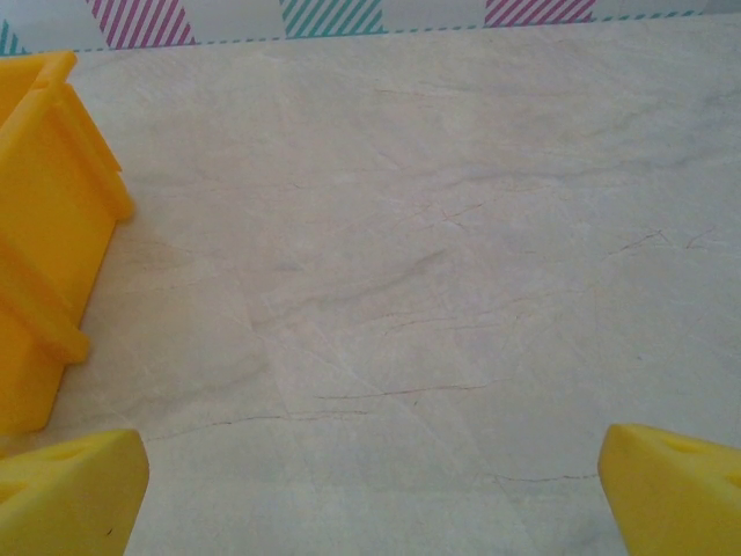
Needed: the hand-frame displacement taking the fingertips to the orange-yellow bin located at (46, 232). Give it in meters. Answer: 0.133 to the left / 0.008 up / 0.107 forward
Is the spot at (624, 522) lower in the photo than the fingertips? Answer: yes
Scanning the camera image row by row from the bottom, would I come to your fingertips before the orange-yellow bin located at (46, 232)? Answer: yes
